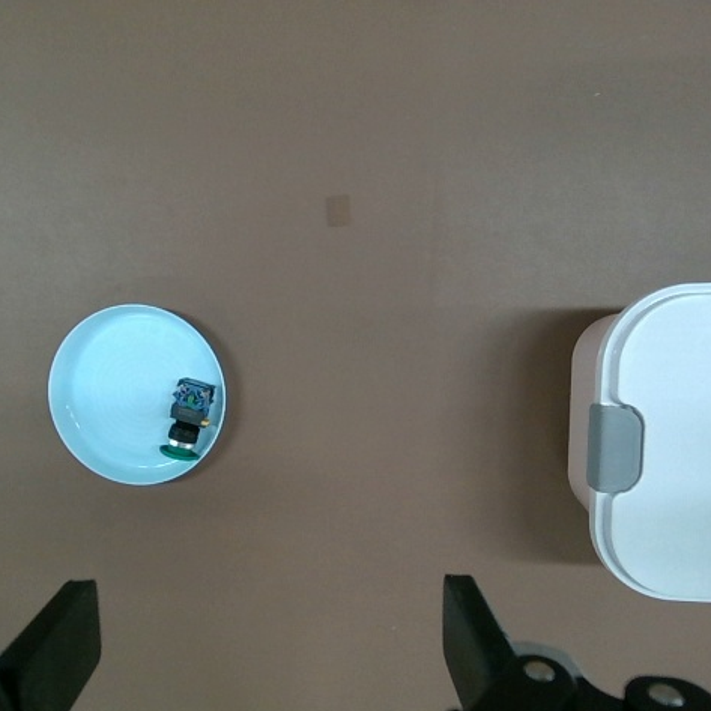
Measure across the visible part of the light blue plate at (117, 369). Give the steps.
Actual span ≈ 18.2 cm
Opposite edges: (75, 455), (197, 333)
Apparent span = √((197 - 75)² + (455 - 333)²) = 173 px
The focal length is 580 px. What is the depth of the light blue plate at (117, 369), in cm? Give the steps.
Distance from the camera = focal length × actual span / apparent span = 580 × 18.2 / 173 = 61.0 cm
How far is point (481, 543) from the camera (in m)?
0.592
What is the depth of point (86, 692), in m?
0.644
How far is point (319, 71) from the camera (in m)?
0.558
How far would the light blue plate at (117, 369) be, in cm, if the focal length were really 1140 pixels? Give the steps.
Distance from the camera = focal length × actual span / apparent span = 1140 × 18.2 / 173 = 119.9 cm
